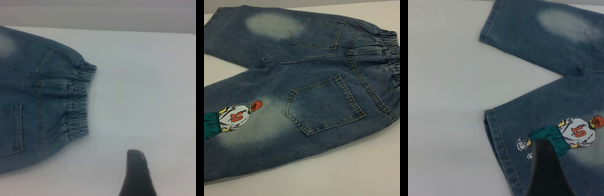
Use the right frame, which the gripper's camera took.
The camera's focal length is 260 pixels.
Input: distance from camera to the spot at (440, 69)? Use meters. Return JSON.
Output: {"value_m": 0.544}
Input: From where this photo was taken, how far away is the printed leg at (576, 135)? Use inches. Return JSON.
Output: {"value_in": 19.1}
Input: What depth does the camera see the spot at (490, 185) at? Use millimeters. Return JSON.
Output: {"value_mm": 418}
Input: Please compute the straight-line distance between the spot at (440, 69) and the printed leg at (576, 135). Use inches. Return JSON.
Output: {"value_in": 11.9}
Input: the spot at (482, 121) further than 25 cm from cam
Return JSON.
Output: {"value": true}
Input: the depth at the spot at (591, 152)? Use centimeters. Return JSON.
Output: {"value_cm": 46.9}
